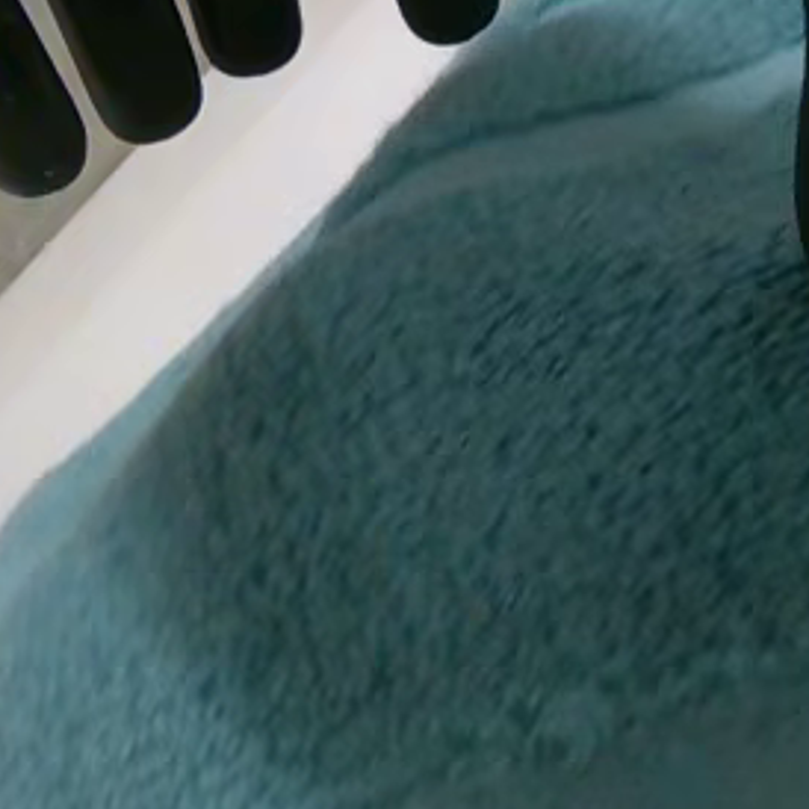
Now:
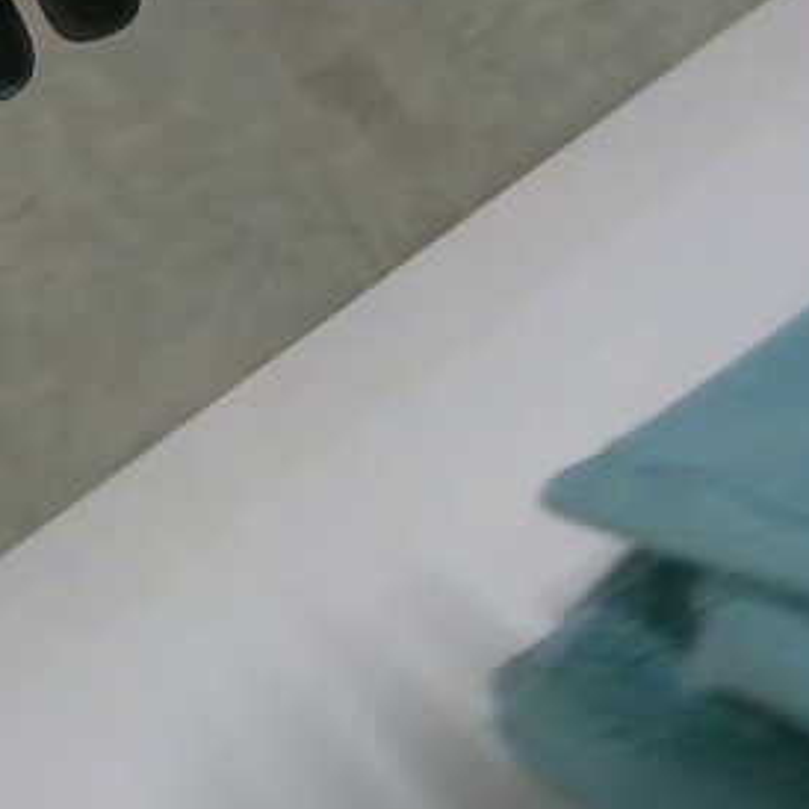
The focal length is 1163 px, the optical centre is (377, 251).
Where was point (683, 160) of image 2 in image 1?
out of view
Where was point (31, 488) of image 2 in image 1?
[3, 232]
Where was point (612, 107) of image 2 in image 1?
out of view
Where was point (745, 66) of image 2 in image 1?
out of view
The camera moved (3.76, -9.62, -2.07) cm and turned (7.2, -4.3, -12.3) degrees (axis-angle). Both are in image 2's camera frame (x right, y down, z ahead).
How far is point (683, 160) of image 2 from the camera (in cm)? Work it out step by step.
In image 1: out of view, so can't triangulate
Estimated depth ≈ 58.9 cm
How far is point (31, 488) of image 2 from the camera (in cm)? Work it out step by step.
In image 1: (3, 232)
Lens distortion: small
Corrected for the turn = (3, 232) rotated by (-7.2, 4.3, 12.3) degrees = (93, 308)
Disparity in y = 308 − 488 = -180 px
Pixels from centre = 308 − 251 = 57 px
Depth = (focal length × move down − pixels from centre × move ahead) / disparity = (1163 × (-9.62) − 57 × (-2.07)) / (-180) = (-11188.06 − (-117.99)) / (-180) = -11070.07 / (-180) = 61.5 cm
